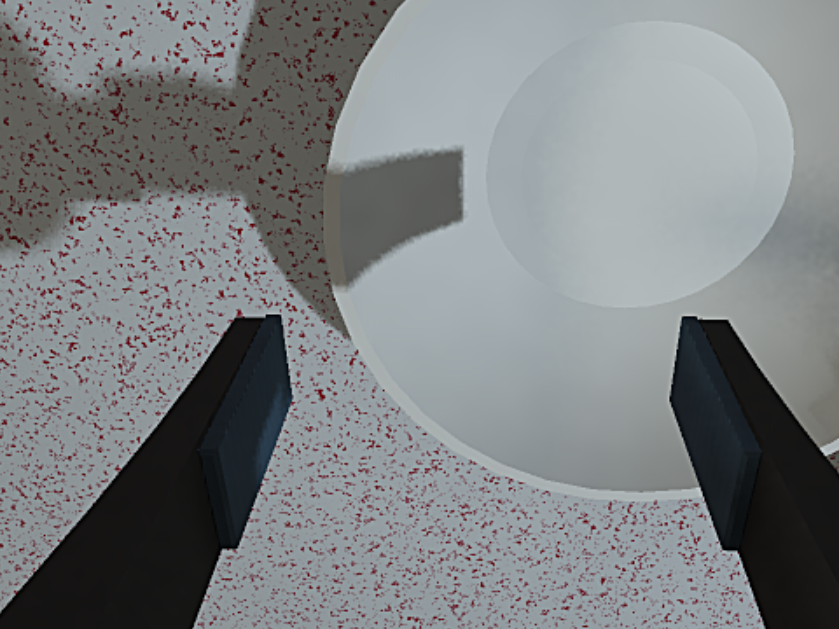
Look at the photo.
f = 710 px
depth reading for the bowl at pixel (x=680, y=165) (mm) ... 165
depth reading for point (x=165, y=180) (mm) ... 169
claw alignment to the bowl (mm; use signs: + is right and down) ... +46, -7
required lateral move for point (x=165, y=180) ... left
